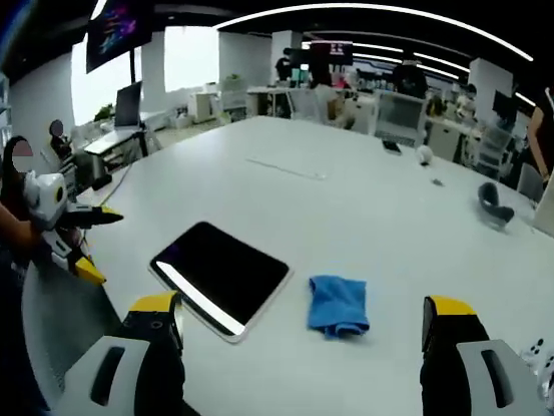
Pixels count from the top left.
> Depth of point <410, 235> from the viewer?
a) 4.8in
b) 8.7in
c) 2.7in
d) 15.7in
d)
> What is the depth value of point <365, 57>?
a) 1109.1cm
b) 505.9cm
b)
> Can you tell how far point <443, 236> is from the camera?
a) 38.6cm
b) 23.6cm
a)
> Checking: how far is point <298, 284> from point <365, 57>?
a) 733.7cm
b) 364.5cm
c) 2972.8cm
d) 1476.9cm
a)
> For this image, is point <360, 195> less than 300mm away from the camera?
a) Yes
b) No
b)
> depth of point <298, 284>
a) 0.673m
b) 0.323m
b)
